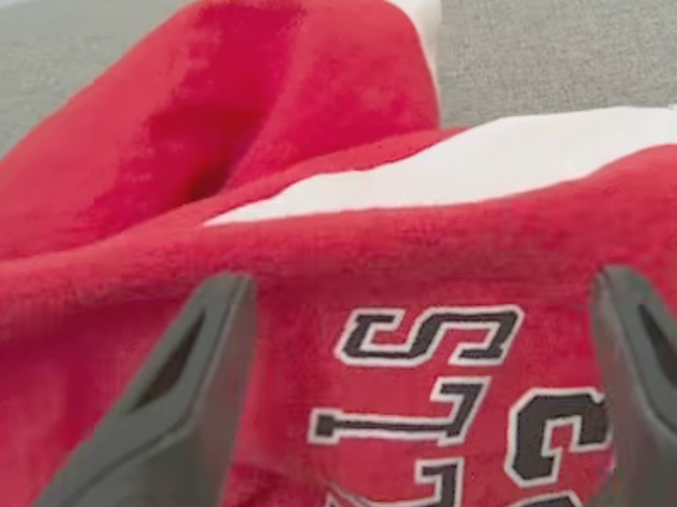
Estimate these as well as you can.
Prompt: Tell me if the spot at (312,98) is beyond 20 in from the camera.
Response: No.

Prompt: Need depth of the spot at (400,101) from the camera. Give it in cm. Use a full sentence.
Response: The estimated depth of the spot at (400,101) from the camera is 19.3 cm.

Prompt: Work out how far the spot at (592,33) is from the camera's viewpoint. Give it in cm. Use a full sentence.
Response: Along the camera's viewing axis, the spot at (592,33) is 27.6 cm out.

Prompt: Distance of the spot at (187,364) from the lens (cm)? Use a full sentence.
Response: From where the picture was taken, the spot at (187,364) is about 9.8 cm away.

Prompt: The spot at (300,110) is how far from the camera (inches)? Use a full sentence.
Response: From the viewpoint of this photo, the spot at (300,110) is 7.4 in away.

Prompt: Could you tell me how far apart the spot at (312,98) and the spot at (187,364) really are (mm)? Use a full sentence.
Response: In the real scene, the spot at (312,98) and the spot at (187,364) are separated by 103 mm, point to point.

